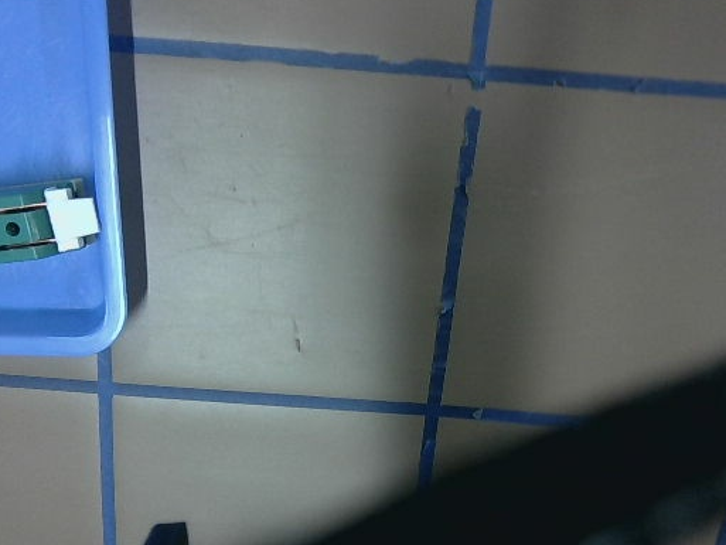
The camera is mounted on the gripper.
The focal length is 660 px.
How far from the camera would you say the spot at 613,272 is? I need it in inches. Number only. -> 18
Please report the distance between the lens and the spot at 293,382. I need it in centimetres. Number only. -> 48
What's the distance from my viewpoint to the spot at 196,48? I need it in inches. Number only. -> 16
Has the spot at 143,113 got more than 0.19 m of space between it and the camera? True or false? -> true
